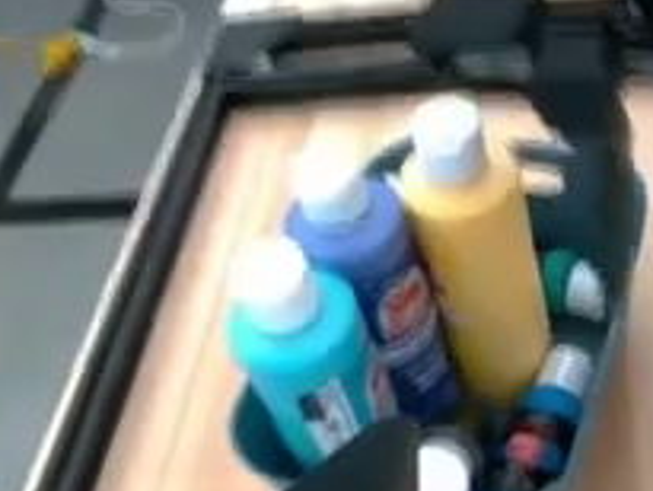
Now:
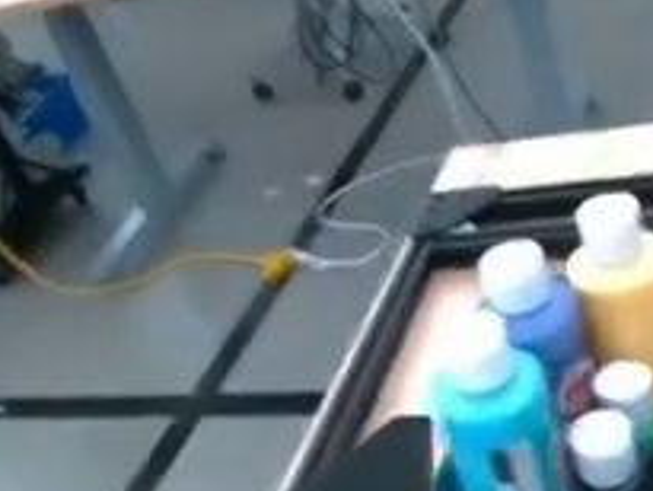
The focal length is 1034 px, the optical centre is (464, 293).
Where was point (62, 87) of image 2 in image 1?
out of view
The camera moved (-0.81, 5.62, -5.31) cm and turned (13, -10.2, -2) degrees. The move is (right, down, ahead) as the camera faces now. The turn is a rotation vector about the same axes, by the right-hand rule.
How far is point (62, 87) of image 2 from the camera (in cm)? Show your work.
In image 1: out of view, so can't triangulate
Depth ≈ 339.2 cm
